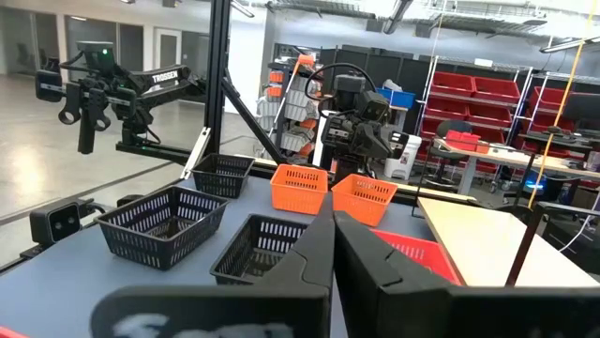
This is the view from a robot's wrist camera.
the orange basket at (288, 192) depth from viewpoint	59.5 centimetres
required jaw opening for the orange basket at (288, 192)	10.7 centimetres
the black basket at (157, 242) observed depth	36.6 centimetres
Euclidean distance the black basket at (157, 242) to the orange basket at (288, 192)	27.7 centimetres
